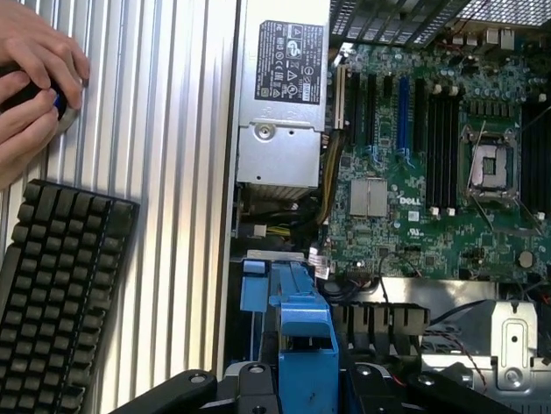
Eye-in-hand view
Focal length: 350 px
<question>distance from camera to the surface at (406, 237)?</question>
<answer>41.2 cm</answer>
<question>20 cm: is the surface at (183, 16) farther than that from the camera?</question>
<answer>yep</answer>
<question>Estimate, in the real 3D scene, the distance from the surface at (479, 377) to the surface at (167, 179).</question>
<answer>38.2 cm</answer>
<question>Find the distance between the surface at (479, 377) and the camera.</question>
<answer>30.1 cm</answer>
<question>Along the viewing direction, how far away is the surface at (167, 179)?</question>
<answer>42.1 cm</answer>
